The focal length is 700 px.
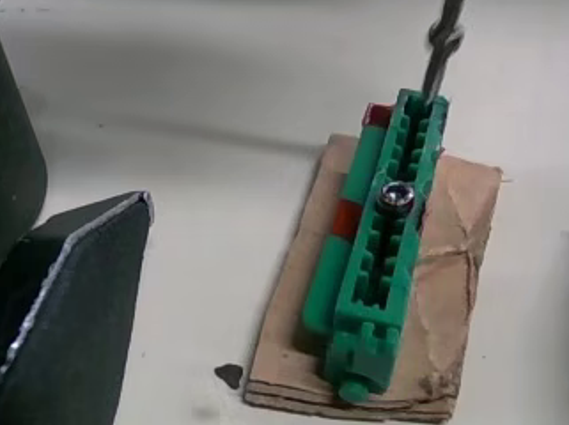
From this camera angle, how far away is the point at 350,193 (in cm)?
10.3

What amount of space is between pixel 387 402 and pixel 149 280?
0.04 m

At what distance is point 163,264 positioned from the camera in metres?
0.11

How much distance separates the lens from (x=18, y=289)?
0.07 m

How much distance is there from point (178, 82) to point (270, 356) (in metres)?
0.06

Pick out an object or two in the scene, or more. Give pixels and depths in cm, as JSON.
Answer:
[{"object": "green-and-tan block", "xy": [376, 248], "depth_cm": 9.6}]

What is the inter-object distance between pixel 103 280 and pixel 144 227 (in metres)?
0.02

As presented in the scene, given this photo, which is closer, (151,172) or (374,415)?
(374,415)

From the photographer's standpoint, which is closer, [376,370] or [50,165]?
[376,370]

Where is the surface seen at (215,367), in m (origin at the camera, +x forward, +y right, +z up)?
(0.097, -0.009, -0.021)

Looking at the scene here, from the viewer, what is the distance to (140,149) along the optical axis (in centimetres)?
12.4

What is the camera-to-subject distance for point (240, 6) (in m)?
0.15

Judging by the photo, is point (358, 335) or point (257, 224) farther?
point (257, 224)

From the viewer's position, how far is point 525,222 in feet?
0.36

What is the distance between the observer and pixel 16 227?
4.23 inches

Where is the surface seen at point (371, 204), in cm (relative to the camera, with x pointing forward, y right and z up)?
(9.7, 1.2, 0.1)

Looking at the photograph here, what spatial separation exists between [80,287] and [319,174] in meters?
0.05

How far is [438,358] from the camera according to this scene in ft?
0.30
